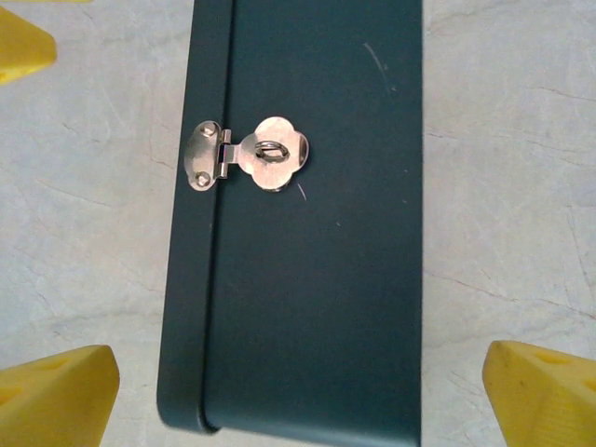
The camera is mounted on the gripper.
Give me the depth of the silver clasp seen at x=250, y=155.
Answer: The depth is 11.1 centimeters.
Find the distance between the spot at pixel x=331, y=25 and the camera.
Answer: Approximately 11.4 centimeters.
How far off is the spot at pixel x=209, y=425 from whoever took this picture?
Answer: It's 10.9 centimeters away.
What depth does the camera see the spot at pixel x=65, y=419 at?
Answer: Estimated at 7.5 centimeters.
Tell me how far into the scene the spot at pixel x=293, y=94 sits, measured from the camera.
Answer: Close to 11.4 centimeters.
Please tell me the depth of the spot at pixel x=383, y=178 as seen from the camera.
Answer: 10.2 centimeters.
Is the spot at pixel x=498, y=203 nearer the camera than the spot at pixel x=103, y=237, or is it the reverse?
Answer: Pretty sure it's the spot at pixel x=498, y=203.
